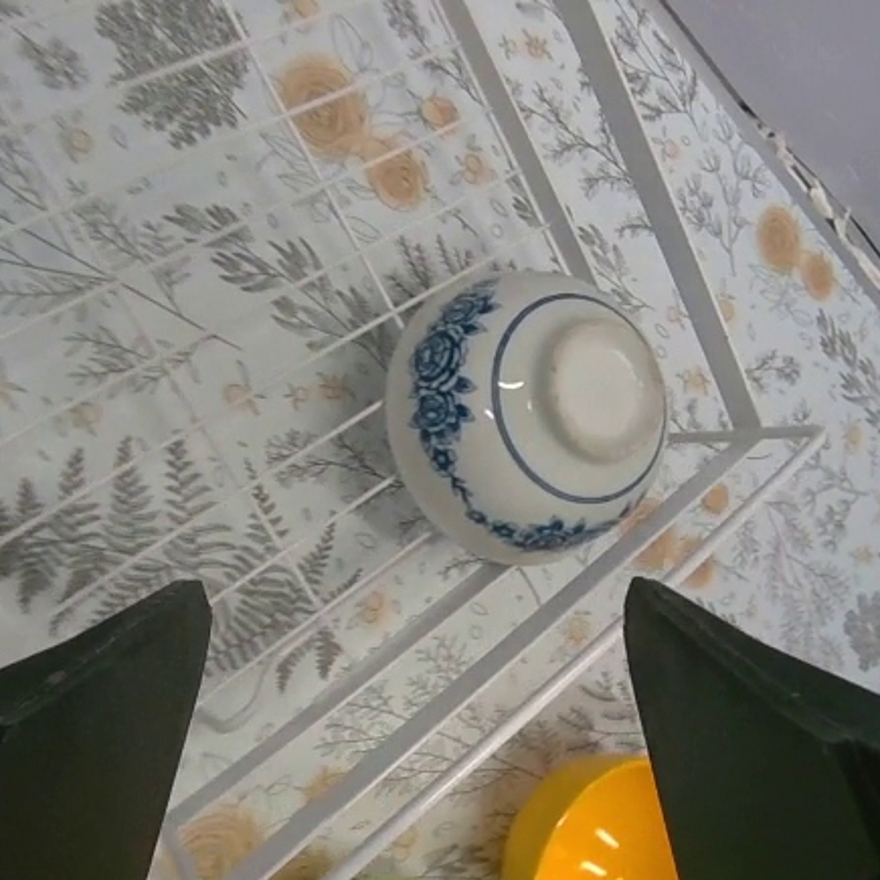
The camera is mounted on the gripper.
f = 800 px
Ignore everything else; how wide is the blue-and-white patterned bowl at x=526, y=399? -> 9.7 centimetres
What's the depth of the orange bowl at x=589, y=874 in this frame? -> 38.4 centimetres
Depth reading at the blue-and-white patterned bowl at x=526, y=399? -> 26.4 centimetres
